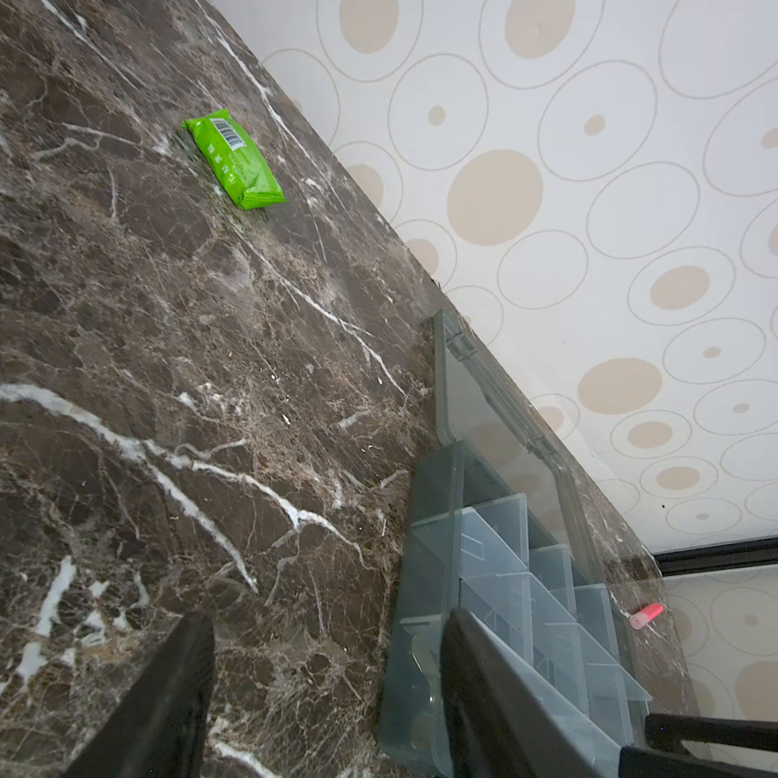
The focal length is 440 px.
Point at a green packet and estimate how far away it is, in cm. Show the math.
Pixel: (233, 162)
Edge pixels: (215, 174), (257, 146)
Span in pixels = sqrt((257 - 215)^2 + (174 - 146)^2) = 50 px
True span ≈ 3.7 cm
Distance = focal length * true span / span in pixels = 440 * 3.7 / 50 = 32.6 cm
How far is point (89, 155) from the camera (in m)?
0.25
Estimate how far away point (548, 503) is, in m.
0.54
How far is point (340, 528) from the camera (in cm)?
28.2
